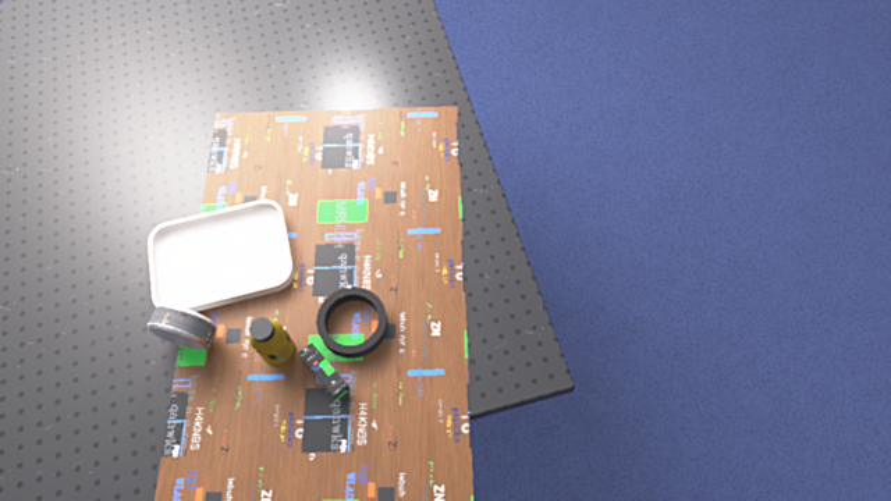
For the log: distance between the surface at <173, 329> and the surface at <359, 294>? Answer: Approximately 25.0 cm
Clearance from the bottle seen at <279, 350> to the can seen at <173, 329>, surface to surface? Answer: Approximately 6.1 cm
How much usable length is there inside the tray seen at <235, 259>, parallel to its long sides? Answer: Approximately 19.5 cm
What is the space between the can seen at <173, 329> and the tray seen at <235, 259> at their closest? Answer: Approximately 0.9 cm
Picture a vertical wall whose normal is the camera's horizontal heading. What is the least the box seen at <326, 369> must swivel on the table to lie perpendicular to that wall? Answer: Approximately 40 degrees
